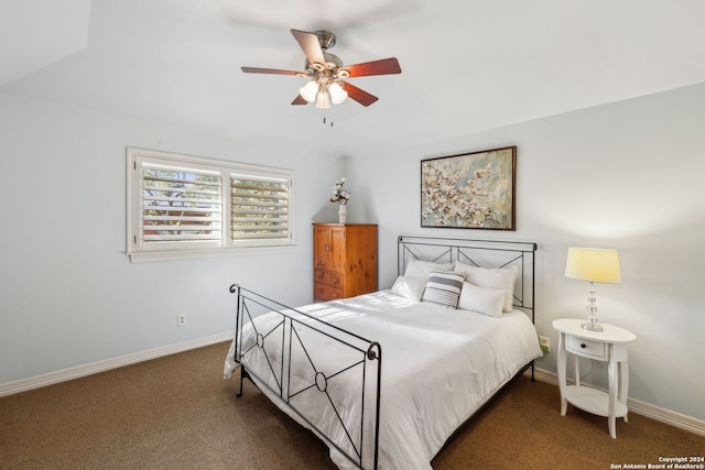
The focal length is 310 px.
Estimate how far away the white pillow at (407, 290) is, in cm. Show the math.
Endpoints: (393, 283), (422, 294)
Actual size: about 33.7 cm
Size in the image = sqrt((422 - 393)^2 + (294 - 283)^2) = 31 px
Depth = focal length * actual size / size in the image = 310 * 33.7 / 31 = 337.0 cm
